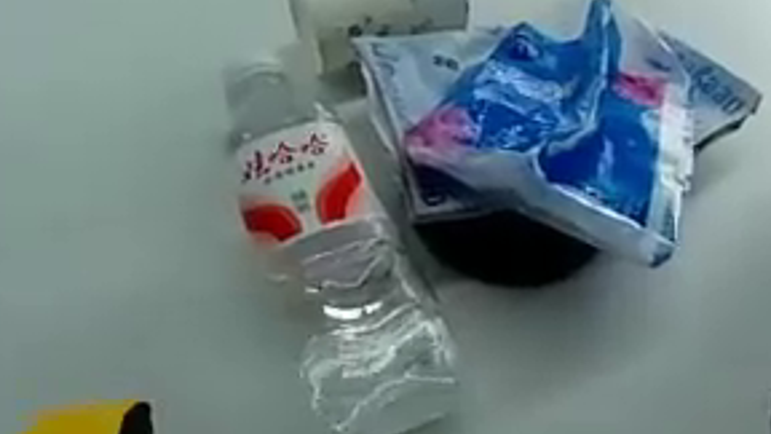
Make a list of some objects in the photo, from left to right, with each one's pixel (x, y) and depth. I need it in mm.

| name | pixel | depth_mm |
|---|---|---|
| blue plastic packet | [408, 76] | 258 |
| black round bowl | [493, 247] | 248 |

